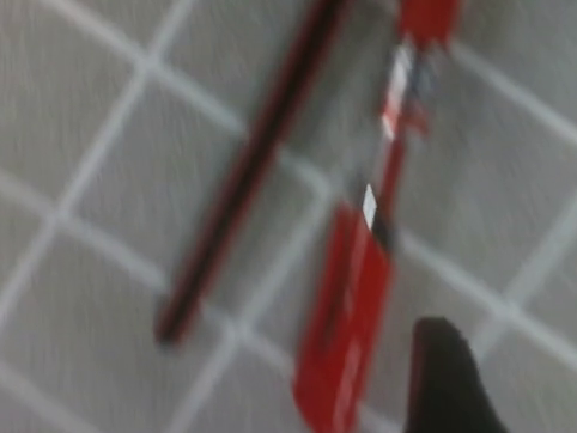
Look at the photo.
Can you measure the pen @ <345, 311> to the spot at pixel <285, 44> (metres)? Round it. 0.07 metres
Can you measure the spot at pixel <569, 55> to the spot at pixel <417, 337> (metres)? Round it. 0.08 metres
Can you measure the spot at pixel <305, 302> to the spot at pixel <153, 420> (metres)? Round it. 0.05 metres
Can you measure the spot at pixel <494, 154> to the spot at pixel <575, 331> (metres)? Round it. 0.05 metres
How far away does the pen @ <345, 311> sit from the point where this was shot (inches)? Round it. 7 inches
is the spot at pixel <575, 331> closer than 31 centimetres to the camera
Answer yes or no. yes
